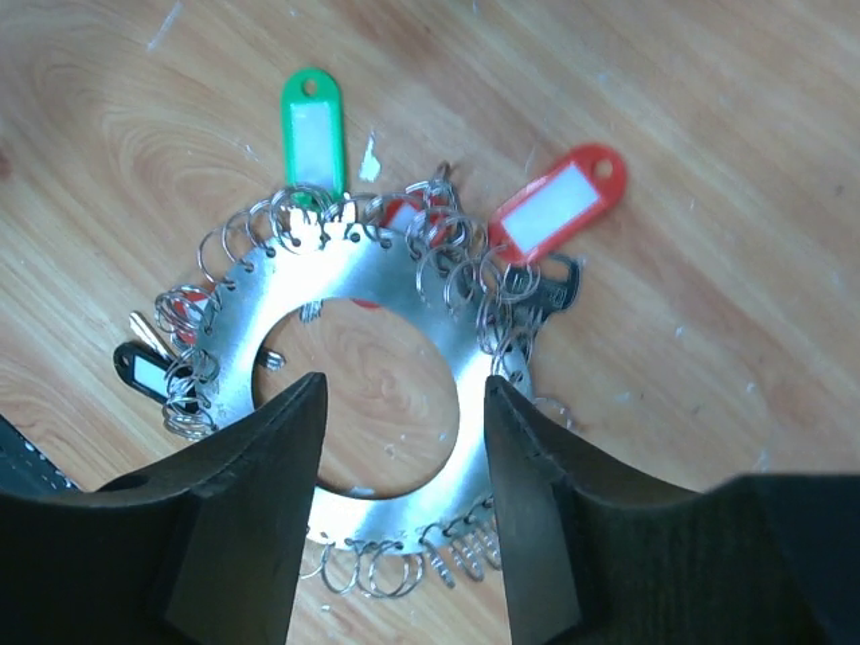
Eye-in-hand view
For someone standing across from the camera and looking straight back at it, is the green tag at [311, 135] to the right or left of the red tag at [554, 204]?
right
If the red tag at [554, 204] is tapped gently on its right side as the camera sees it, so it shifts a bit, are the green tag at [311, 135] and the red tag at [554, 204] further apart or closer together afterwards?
closer together
